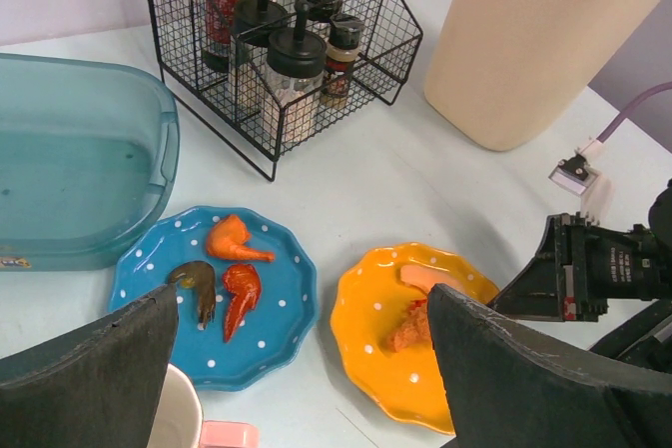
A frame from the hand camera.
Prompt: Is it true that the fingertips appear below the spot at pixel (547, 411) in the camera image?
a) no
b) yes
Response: a

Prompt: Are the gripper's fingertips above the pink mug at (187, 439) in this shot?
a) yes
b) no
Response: a

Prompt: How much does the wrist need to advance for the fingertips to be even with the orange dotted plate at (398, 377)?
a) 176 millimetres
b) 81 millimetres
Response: b

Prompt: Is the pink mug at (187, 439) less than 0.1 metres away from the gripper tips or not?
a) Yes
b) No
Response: b

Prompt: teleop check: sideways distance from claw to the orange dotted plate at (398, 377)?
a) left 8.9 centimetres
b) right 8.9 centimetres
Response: b

